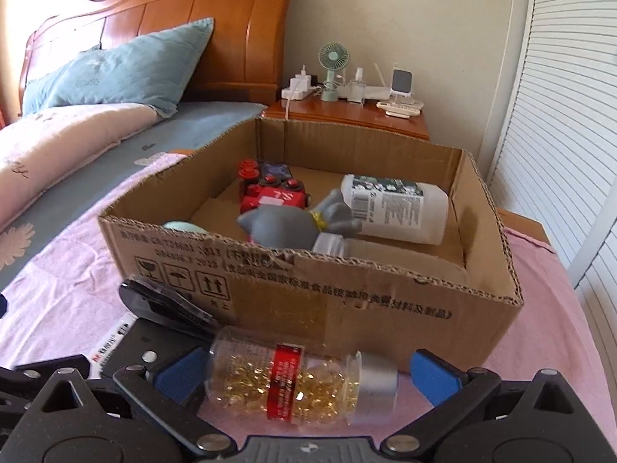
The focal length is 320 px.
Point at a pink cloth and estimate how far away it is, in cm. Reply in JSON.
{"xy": [70, 282], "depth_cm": 22.9}
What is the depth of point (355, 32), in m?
0.908
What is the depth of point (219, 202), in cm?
29.2
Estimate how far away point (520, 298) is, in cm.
13.3
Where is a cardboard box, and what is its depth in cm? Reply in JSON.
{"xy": [342, 305], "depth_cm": 15.9}
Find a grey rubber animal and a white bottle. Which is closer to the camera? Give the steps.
Grey rubber animal: pixel (271, 226), depth ≈ 20.2 cm
White bottle: pixel (392, 208), depth ≈ 22.7 cm
Comparison: 20.2 < 22.7
Answer: grey rubber animal
